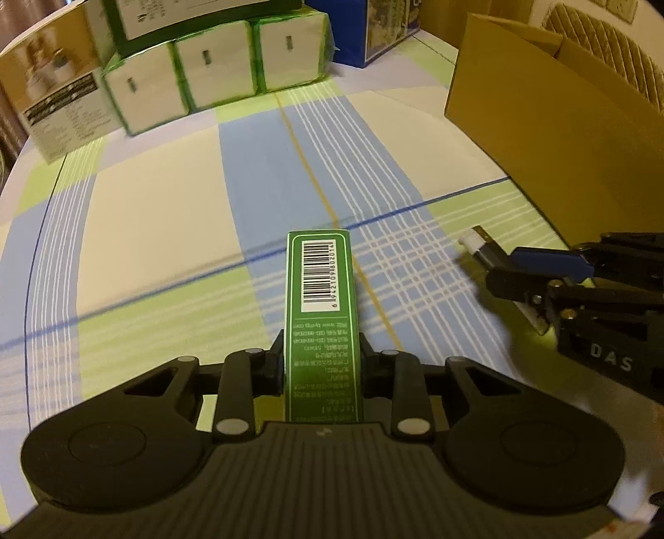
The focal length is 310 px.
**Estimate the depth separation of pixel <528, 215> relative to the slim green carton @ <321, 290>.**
103 millimeters

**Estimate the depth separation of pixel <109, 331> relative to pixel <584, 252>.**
50 millimeters

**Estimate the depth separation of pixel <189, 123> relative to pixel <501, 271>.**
141 millimeters

